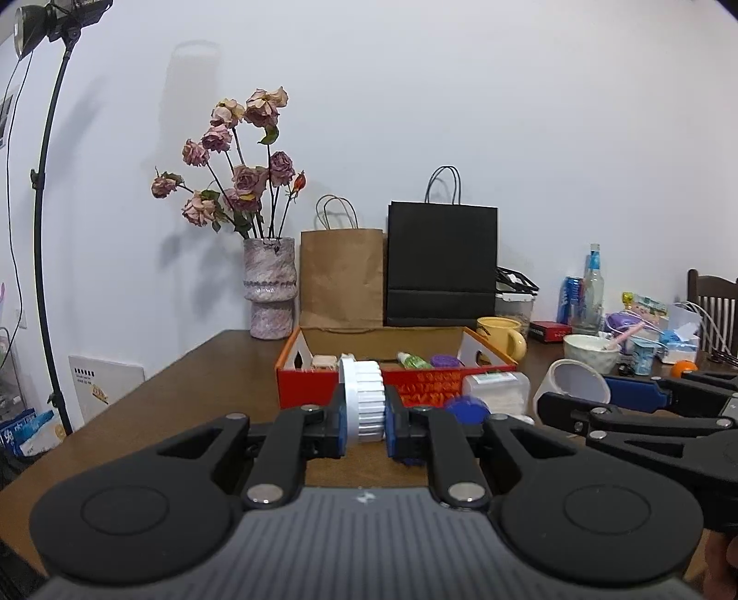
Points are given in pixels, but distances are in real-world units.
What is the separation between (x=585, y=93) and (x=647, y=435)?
1.131 m

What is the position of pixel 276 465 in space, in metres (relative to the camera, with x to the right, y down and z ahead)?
(-0.020, 0.035, 0.069)

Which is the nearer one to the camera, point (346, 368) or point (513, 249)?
point (346, 368)

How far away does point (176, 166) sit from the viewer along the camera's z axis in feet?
2.728

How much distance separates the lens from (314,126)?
0.808 metres

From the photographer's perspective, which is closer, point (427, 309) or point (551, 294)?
point (427, 309)

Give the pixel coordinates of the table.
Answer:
(184, 392)

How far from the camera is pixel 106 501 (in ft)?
0.146

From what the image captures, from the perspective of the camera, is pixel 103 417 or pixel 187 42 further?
pixel 187 42

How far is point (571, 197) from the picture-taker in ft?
2.685

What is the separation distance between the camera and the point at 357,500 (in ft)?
0.190

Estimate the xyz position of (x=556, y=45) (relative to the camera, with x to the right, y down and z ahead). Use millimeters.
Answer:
(597, -831, 724)

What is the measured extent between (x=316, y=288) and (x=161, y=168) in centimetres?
61.6

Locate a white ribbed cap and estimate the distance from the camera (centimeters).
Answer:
[364, 401], 12.9 centimeters

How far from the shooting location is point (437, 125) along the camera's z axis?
0.798 m

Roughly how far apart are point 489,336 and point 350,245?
0.379 m

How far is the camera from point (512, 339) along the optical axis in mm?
621

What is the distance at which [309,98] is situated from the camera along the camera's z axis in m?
0.792

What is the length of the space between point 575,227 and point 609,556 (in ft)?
3.312
